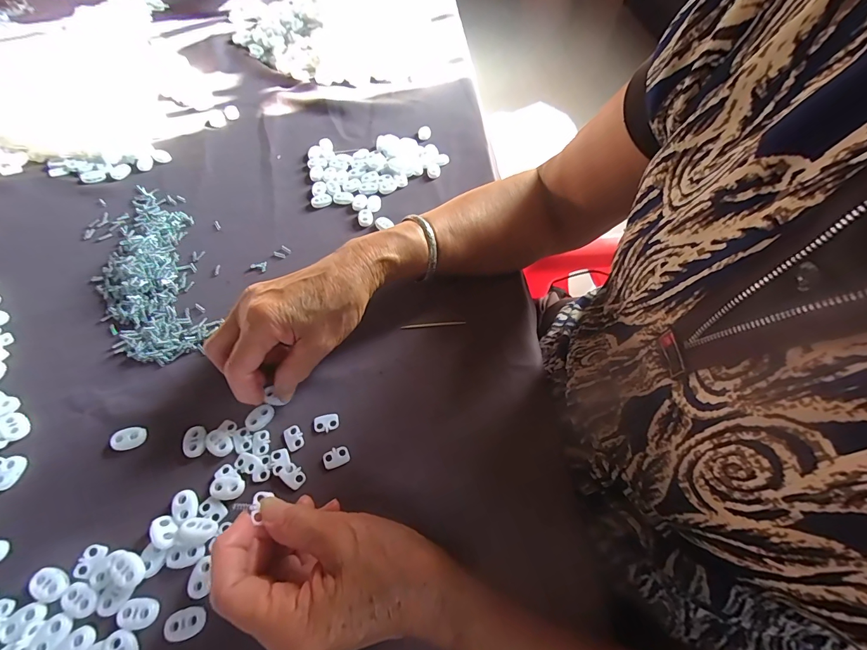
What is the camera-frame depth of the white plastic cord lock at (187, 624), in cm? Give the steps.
Opposite edges: (163, 633), (206, 614)
Actual span parallel to the image plane ≈ 2.8 cm
Span in the image = √((206 - 163)² + (633 - 614)²) = 47 px
Focal length ≈ 380 px
Depth = focal length × actual span / span in the image = 380 × 2.8 / 47 = 22.6 cm
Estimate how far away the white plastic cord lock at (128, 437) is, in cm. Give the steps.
Opposite edges: (109, 445), (147, 433)
Actual span parallel to the image plane ≈ 3.0 cm
Span in the image = √((147 - 109)² + (445 - 433)²) = 40 px
Depth = focal length × actual span / span in the image = 380 × 3.0 / 40 = 28.5 cm
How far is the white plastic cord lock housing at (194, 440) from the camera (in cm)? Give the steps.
Opposite edges: (194, 426), (194, 458)
Actual span parallel to the image plane ≈ 2.4 cm
Span in the image = 458 - 426 = 32 px
Depth = focal length × actual span / span in the image = 380 × 2.4 / 32 = 28.5 cm
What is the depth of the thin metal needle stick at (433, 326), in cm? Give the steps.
Opposite edges: (401, 327), (465, 322)
Actual span parallel to the image plane ≈ 5.9 cm
Span in the image = √((465 - 401)² + (327 - 322)²) = 64 px
Depth = focal length × actual span / span in the image = 380 × 5.9 / 64 = 35.0 cm
